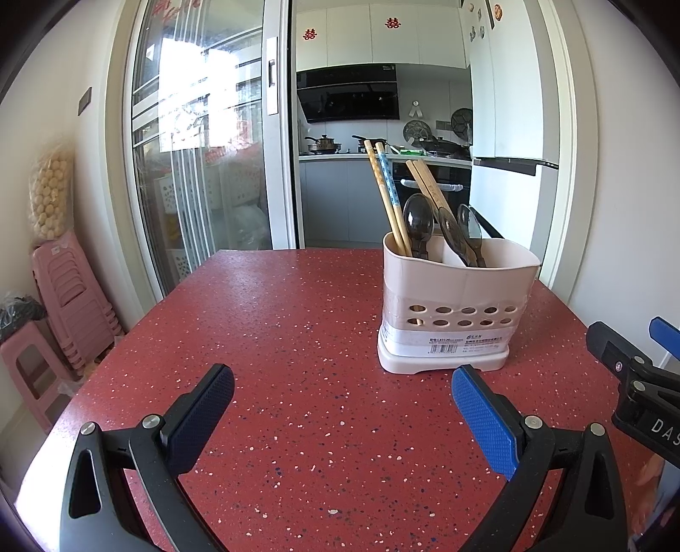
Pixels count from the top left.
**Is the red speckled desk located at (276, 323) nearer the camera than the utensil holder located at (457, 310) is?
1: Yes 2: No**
2

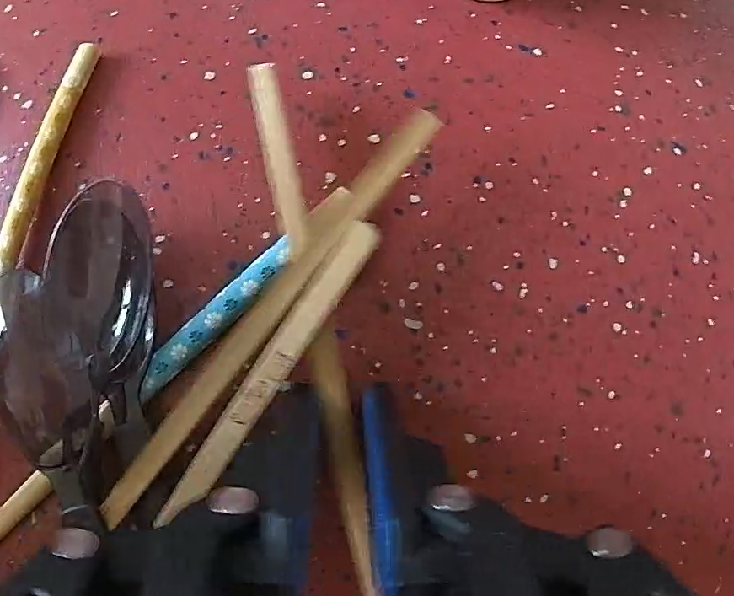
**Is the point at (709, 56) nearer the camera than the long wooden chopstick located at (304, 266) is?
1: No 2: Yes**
1

